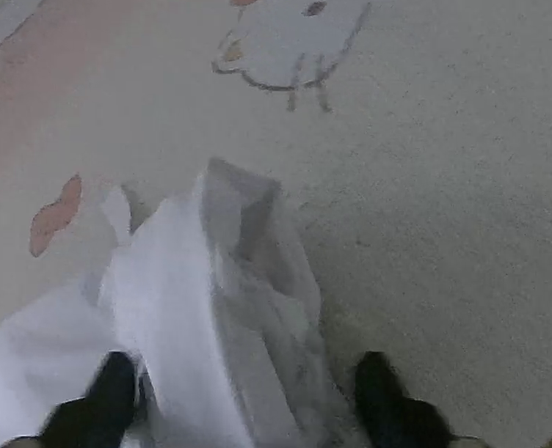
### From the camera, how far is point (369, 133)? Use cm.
I'd say 15.5 centimeters.

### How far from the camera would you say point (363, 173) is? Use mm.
The depth is 152 millimeters.

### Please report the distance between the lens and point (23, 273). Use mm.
It's about 254 millimeters away.

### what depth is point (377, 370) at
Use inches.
Depth: 4.0 inches.

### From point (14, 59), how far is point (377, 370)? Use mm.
I'd say 483 millimeters.

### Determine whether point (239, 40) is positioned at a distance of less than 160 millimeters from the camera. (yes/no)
no

